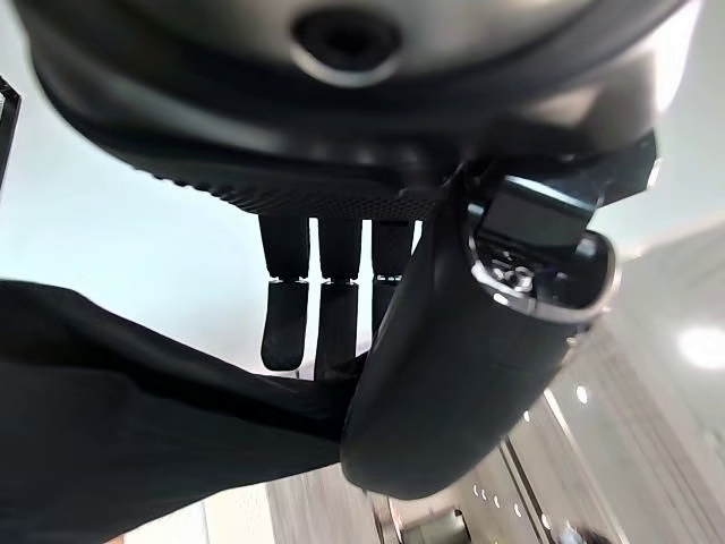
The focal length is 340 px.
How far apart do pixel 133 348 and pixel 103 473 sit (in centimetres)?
4.4

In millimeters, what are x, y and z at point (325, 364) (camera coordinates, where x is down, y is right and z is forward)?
(37, -25, 159)

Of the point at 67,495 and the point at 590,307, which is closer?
the point at 590,307

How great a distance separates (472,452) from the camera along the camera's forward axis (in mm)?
85

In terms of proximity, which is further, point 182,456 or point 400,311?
point 182,456

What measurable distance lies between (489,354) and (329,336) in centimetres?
10.7

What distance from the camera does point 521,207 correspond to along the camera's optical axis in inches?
2.48

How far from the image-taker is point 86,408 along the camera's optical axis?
0.100m

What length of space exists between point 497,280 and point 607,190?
2.8cm

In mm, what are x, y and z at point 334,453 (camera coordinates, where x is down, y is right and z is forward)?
(61, -16, 124)

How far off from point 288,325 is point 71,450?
0.276 feet

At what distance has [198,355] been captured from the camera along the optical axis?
11.8 cm

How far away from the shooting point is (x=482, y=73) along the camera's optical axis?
5.4 cm

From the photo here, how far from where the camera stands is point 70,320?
0.090 meters

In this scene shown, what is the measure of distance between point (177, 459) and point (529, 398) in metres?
0.113

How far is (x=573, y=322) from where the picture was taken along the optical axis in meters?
0.064

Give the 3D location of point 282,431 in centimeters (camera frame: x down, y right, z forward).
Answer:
(5.1, -3.4, 12.0)

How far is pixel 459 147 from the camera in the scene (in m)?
0.063

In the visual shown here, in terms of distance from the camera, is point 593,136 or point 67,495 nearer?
point 593,136

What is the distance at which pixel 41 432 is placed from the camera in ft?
0.329
